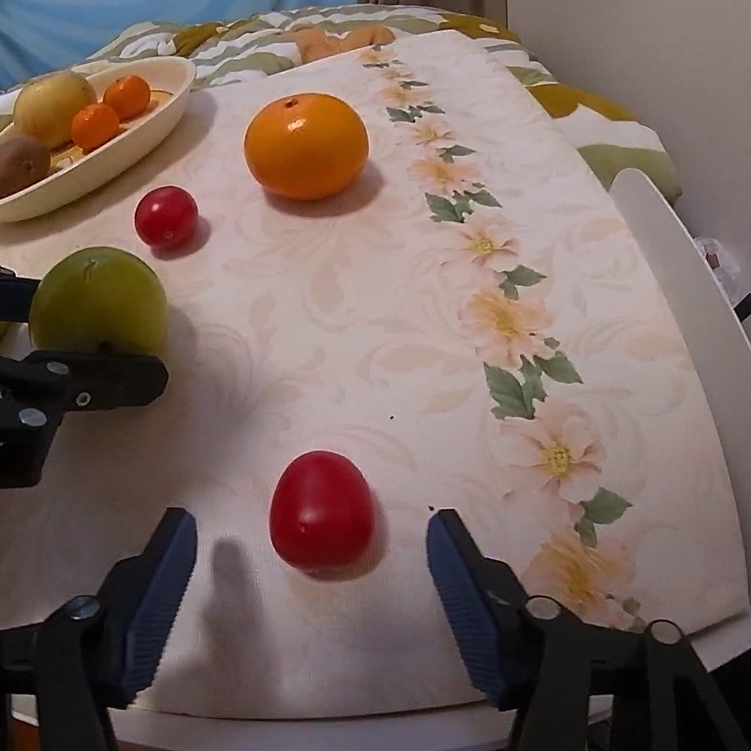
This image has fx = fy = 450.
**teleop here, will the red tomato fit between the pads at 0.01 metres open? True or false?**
false

